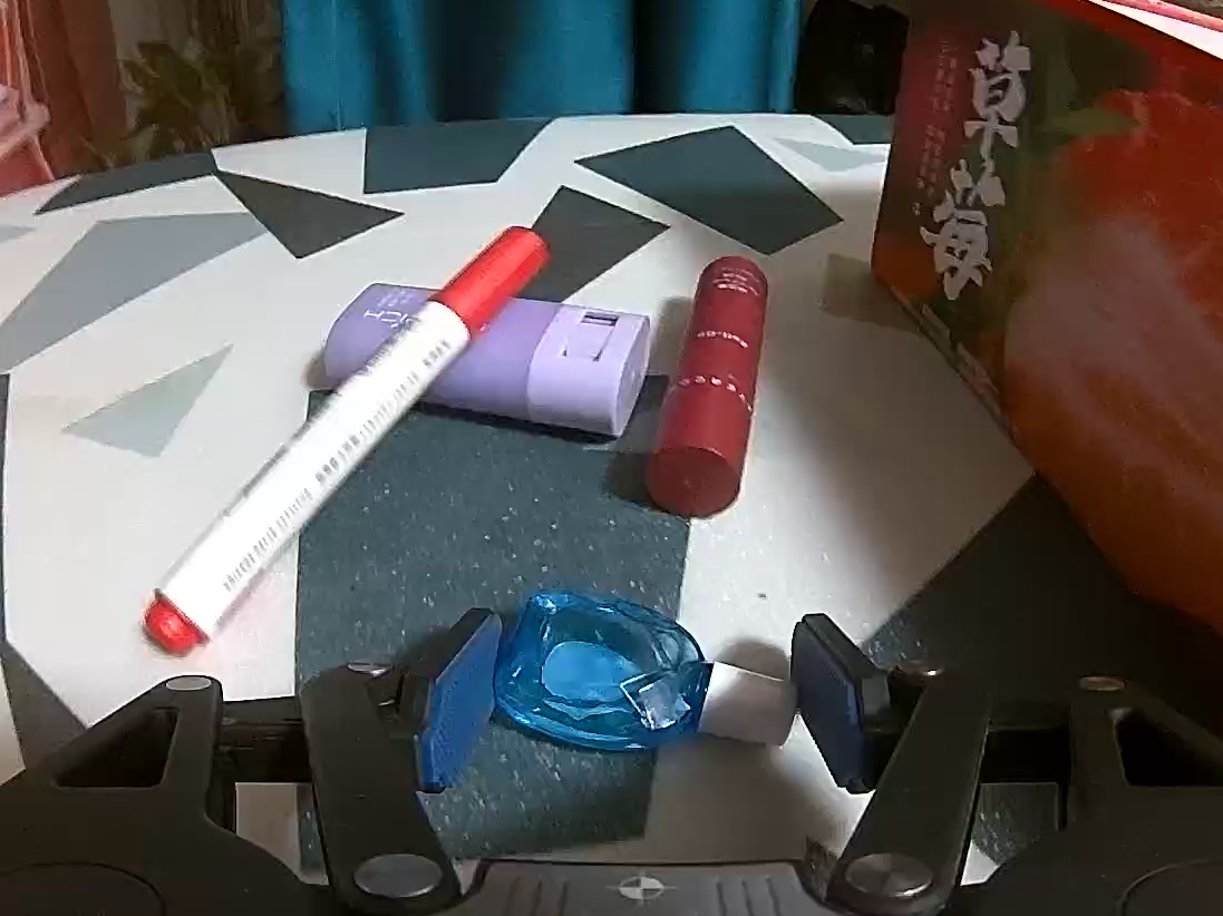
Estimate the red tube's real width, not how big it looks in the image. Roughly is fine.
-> 2 centimeters
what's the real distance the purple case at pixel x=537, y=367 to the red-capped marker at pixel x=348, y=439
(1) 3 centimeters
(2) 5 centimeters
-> (2)
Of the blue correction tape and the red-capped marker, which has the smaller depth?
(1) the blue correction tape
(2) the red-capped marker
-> (1)
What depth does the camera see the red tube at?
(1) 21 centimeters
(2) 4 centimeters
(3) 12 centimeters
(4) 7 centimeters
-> (1)
